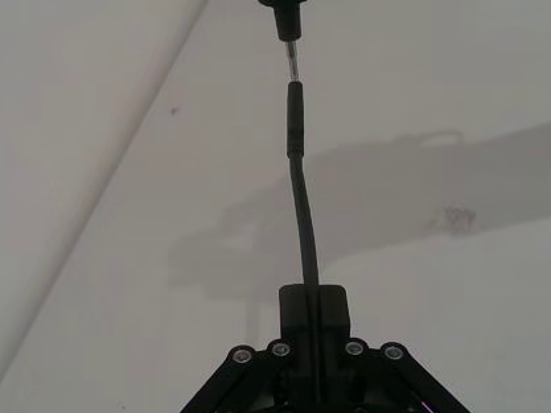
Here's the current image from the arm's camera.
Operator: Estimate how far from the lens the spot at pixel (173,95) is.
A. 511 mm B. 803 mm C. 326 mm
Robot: A
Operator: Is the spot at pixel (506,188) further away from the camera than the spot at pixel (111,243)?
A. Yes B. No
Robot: B
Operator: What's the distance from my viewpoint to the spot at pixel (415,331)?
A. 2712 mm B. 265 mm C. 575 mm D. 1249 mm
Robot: B
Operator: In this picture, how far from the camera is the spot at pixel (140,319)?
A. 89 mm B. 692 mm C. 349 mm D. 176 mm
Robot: C
